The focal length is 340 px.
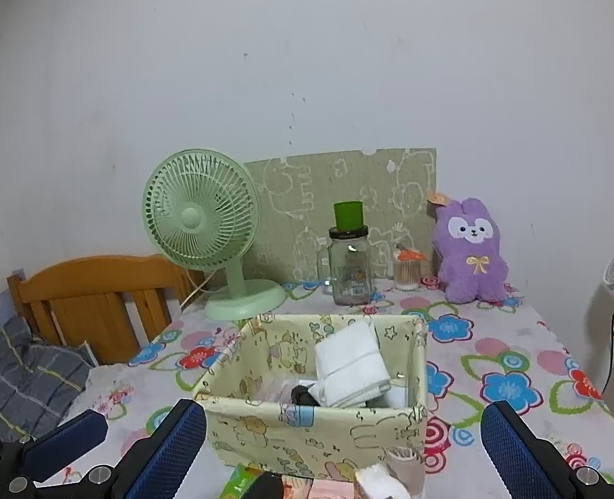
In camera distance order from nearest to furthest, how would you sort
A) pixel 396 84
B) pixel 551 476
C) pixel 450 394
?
pixel 551 476 → pixel 450 394 → pixel 396 84

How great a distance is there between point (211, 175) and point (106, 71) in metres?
0.596

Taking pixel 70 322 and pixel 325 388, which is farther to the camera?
pixel 70 322

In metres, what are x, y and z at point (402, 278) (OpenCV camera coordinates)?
(0.189, 0.056, 0.644)

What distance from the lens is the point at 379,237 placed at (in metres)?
0.717

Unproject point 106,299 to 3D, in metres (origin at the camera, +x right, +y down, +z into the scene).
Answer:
(-0.604, 0.122, 0.871)

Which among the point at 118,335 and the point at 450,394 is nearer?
the point at 450,394

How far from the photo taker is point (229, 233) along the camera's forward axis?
1.794 ft

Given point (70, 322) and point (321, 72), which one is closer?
point (321, 72)

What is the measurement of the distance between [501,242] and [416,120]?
1.068ft

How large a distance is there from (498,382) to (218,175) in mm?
500

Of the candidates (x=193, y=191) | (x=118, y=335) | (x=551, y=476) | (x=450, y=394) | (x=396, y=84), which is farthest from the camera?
(x=118, y=335)

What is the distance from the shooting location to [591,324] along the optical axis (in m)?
0.647

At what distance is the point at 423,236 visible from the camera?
0.697 m

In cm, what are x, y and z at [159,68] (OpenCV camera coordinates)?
(-37.0, -46.1, 69.2)

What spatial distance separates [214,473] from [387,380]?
0.199 meters

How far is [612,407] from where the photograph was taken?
701mm

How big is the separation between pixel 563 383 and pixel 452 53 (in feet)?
2.122

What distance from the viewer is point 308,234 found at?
2.444ft

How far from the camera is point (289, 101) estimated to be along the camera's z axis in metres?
0.673

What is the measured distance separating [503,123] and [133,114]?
862 millimetres

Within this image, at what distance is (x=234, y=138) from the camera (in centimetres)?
71.5

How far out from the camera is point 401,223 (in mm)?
700
